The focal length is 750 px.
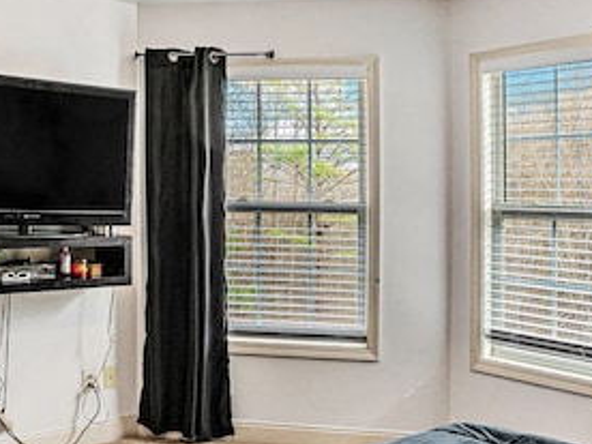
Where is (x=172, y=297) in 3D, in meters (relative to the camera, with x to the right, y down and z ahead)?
(-0.65, 0.40, 3.96)

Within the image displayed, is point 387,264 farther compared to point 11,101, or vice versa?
point 387,264

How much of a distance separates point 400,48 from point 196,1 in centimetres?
110

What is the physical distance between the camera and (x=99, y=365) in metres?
3.87

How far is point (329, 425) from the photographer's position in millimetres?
4117

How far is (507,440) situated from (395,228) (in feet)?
6.24

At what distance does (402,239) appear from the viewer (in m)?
4.16

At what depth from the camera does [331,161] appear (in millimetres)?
4144

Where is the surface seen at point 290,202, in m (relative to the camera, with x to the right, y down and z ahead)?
(-0.04, -0.11, 4.14)

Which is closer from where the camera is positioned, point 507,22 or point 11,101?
point 11,101

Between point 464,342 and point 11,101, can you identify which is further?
point 464,342

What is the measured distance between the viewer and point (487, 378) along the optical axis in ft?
13.3

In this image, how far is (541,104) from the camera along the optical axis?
3895 millimetres

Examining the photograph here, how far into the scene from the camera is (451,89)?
13.6 ft

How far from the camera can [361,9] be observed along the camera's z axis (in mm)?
4101

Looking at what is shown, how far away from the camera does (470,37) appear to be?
408cm

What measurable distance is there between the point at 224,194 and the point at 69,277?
99cm

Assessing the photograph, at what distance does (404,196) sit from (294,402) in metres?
1.23

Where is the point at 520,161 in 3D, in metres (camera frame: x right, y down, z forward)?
(1.07, -0.30, 3.99)

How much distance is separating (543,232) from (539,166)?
32 cm

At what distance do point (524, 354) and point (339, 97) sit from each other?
5.16 feet
